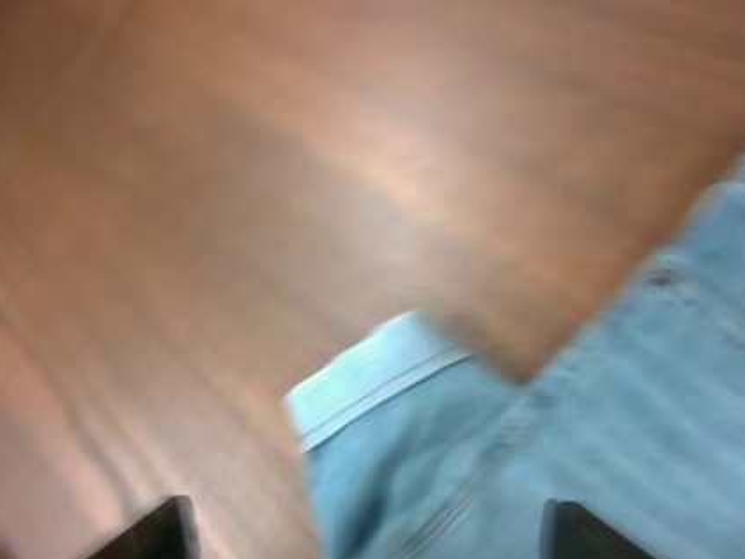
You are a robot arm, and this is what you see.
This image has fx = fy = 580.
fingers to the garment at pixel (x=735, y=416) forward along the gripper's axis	13.8 centimeters
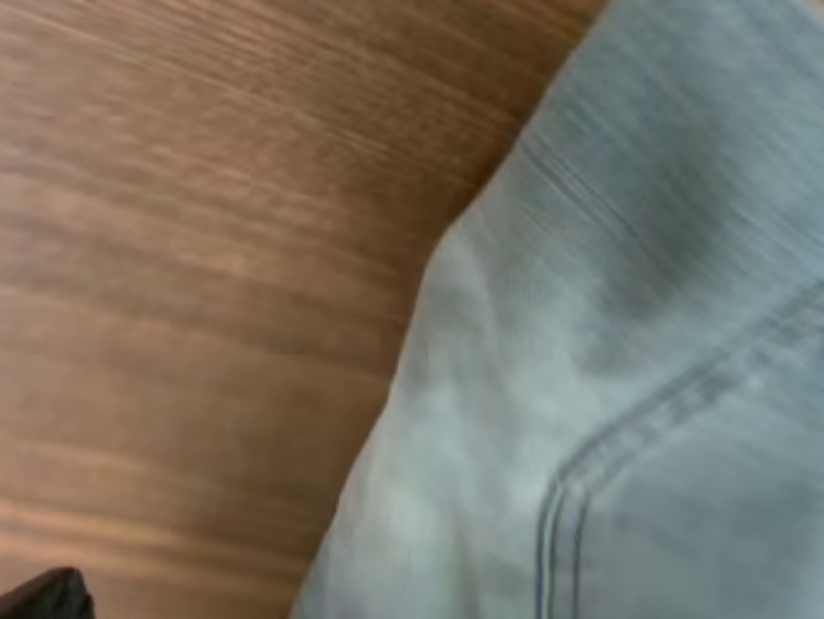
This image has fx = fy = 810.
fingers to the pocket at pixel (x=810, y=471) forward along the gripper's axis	13.7 centimeters
